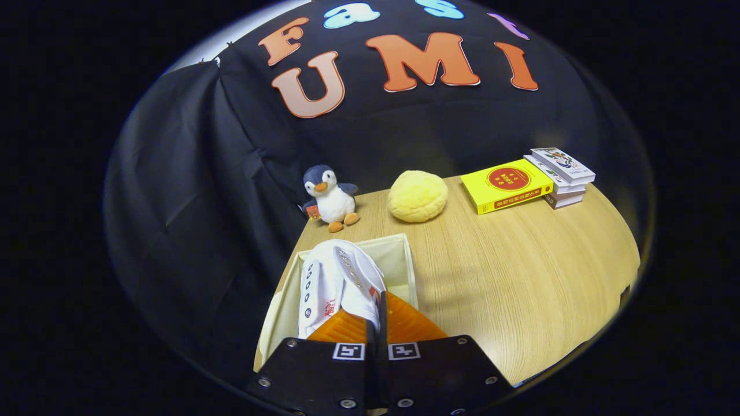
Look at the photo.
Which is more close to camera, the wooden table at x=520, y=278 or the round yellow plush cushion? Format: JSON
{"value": "wooden table"}
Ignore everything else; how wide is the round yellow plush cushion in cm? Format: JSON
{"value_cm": 15.5}
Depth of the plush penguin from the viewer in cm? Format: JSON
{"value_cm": 55.4}
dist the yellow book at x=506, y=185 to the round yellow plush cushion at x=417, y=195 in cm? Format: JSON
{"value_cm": 28.0}
